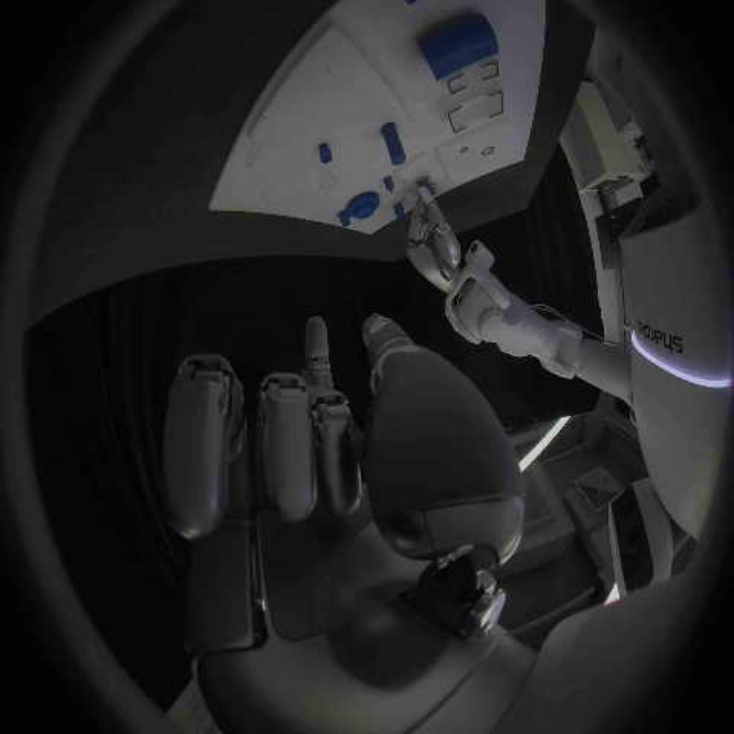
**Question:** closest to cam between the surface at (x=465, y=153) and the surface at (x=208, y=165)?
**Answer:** The surface at (x=208, y=165).

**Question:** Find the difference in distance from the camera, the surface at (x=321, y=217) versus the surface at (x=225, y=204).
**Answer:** 133 millimeters.

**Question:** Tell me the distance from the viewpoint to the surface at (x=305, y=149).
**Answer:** 169 millimeters.

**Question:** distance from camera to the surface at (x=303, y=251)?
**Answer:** 444 millimeters.

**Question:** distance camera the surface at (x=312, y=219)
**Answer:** 325 millimeters.

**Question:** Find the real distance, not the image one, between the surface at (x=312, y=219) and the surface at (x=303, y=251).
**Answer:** 129 millimeters.

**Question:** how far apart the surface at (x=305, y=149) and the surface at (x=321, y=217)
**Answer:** 168 millimeters.

